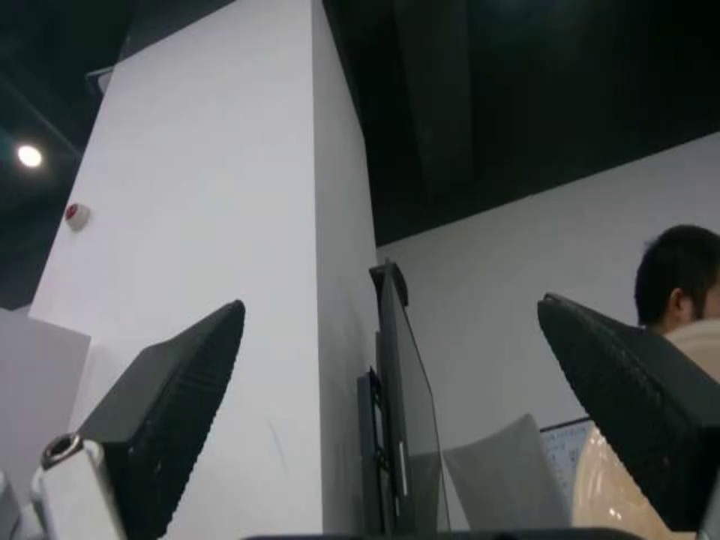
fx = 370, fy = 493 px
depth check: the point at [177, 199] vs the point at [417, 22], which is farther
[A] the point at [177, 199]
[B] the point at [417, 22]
B
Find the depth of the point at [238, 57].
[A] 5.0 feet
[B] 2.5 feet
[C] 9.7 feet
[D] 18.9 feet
A
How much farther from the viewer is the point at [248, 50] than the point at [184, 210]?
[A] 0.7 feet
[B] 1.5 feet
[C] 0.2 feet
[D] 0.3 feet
A
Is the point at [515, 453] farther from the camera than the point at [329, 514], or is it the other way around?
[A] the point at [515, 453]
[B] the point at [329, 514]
A
